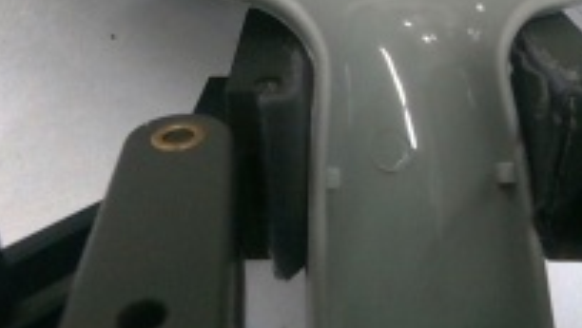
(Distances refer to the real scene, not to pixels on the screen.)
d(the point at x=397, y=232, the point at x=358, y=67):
26 millimetres
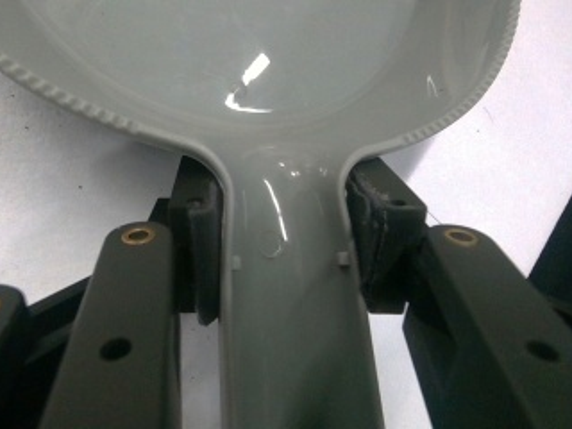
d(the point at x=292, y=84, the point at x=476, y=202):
81 millimetres
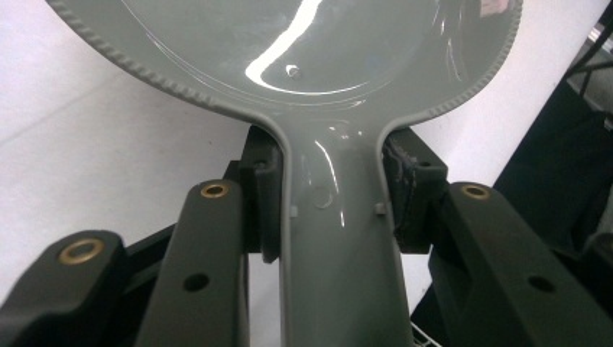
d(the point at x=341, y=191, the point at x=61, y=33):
182 millimetres
